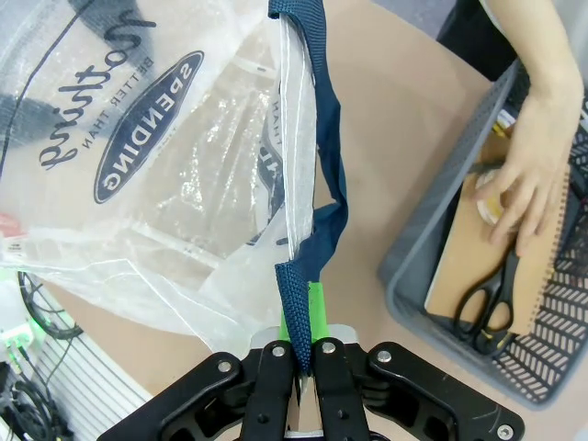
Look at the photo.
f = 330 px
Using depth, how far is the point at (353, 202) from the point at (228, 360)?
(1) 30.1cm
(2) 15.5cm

(1) 30.1cm

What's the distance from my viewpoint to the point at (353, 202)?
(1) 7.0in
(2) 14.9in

(2) 14.9in

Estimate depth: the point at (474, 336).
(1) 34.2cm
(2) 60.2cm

(1) 34.2cm

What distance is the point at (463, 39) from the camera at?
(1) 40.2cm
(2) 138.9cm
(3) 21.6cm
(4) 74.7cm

(1) 40.2cm

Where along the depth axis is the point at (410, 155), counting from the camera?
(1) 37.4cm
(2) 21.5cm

(1) 37.4cm

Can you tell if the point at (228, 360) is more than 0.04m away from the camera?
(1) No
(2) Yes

(2) Yes

